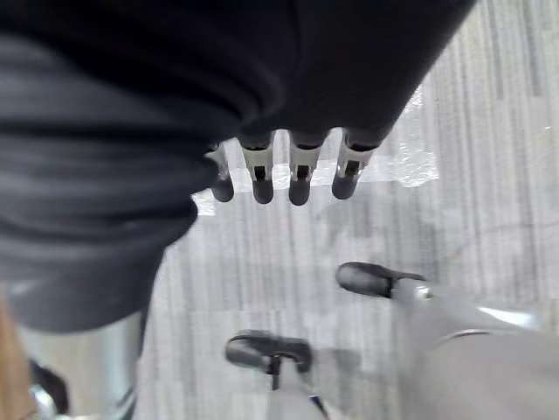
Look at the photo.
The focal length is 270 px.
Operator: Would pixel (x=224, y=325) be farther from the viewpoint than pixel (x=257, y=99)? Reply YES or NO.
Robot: YES.
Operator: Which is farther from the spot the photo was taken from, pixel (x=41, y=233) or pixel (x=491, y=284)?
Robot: Pixel (x=491, y=284).
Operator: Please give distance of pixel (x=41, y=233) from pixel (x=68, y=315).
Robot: 0.022 meters.
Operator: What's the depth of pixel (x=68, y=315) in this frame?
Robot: 0.066 meters.
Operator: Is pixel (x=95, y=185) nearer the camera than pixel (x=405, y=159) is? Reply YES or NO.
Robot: YES.
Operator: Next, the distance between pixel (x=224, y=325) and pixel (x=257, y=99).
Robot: 0.672 meters.
